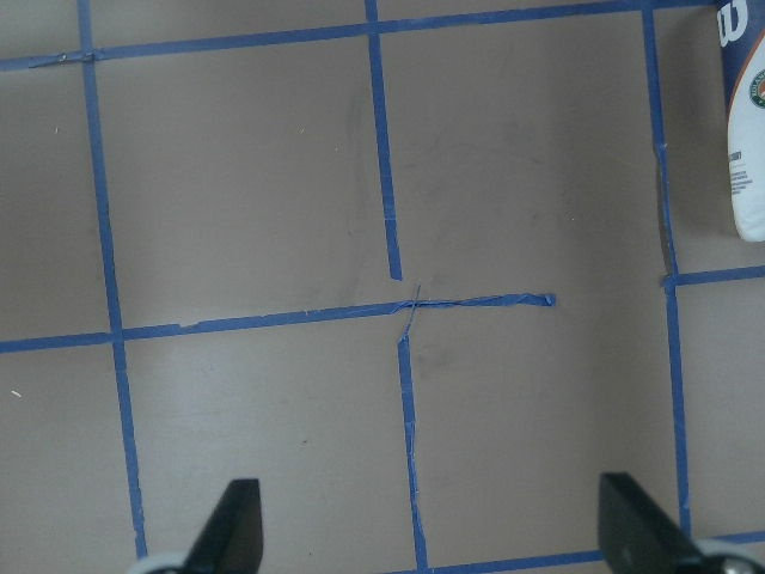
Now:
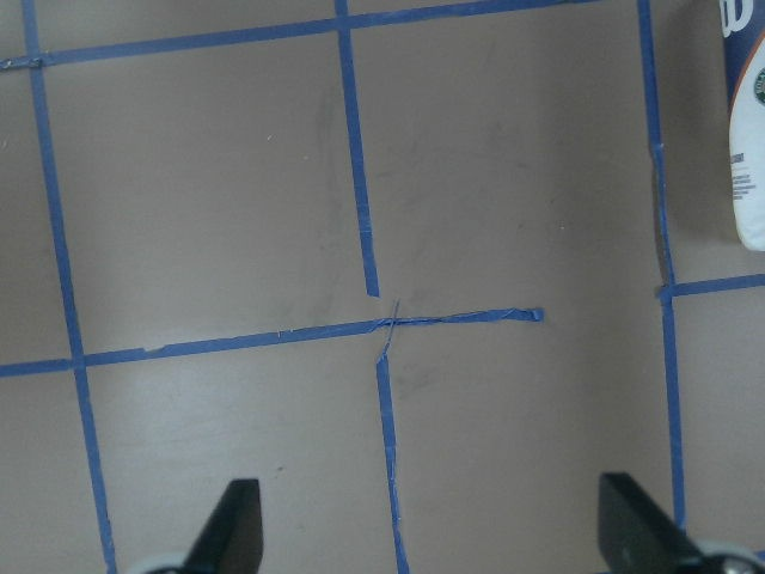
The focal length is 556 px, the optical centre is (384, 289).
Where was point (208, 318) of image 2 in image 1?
[241, 297]
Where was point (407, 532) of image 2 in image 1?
[423, 506]
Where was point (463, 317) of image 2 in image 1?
[479, 301]
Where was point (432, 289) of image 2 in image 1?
[451, 274]
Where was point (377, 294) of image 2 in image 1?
[399, 278]
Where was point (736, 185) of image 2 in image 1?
[734, 181]
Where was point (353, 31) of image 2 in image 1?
[381, 35]
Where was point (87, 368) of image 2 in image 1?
[125, 342]
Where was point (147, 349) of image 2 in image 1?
[182, 325]
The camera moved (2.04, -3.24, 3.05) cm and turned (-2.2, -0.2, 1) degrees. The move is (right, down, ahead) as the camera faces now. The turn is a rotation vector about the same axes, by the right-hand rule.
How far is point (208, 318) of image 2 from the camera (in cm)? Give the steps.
Same point in image 1: (241, 297)
Lens distortion: small
Without the rotation = (241, 297) rotated by (2.2, 0.2, -1) degrees = (243, 278)
Shift in y = 278 - 318 = -40 px
Pixels from centre = 278 - 289 = -11 px
Depth = (focal length * move down - pixels from centre * move ahead) / shift = (556 * (-3.24) - (-11) * 3.05) / (-40) = (-1801.44 - (-33.55)) / (-40) = -1767.89 / (-40) = 44.2 cm
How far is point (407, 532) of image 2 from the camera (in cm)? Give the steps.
Same point in image 1: (423, 506)
Lens distortion: small
Without the rotation = (423, 506) rotated by (2.2, 0.2, -1) degrees = (428, 481)
Shift in y = 481 - 532 = -51 px
Pixels from centre = 481 - 289 = 192 px
Depth = (focal length * move down - pixels from centre * move ahead) / shift = (556 * (-3.24) - 192 * 3.05) / (-51) = (-1801.44 - 585.6) / (-51) = -2387.04 / (-51) = 46.8 cm
